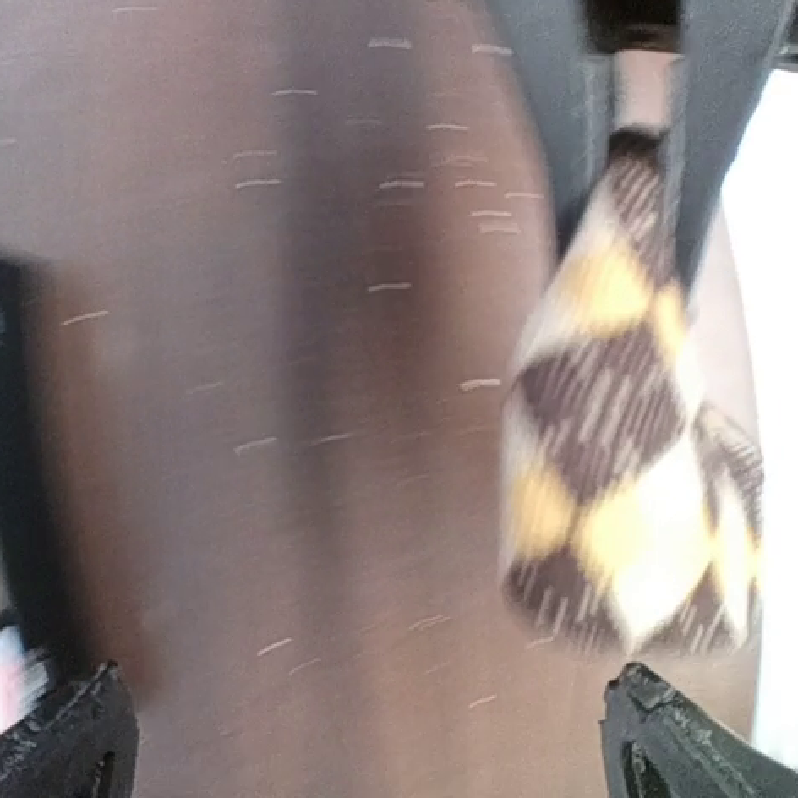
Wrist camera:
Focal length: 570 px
What is the two-direction offset between the gripper axis and the patterned fabric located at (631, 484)? Answer in mm.

right 40 millimeters / up 43 millimeters

How much farther forward along the approach axis is the patterned fabric than the fingertips? Answer in mm.

approx. 6 millimeters

